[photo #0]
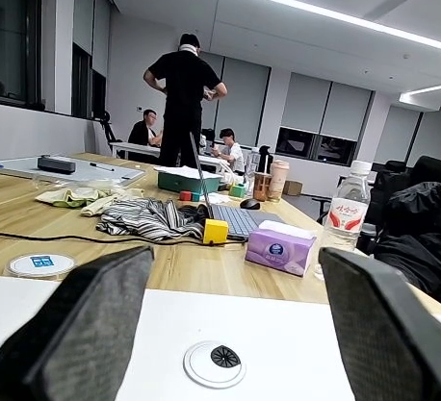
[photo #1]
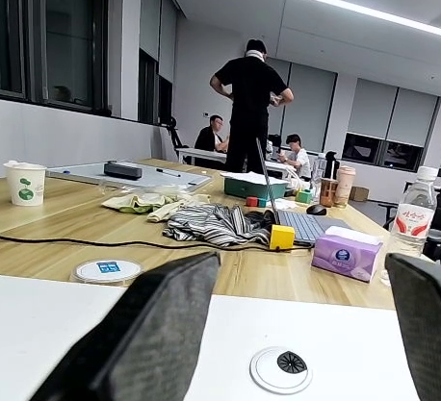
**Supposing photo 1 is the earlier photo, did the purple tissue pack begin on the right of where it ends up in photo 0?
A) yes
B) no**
A) yes

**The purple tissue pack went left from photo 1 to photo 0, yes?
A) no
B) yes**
B) yes

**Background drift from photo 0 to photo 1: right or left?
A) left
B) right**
B) right

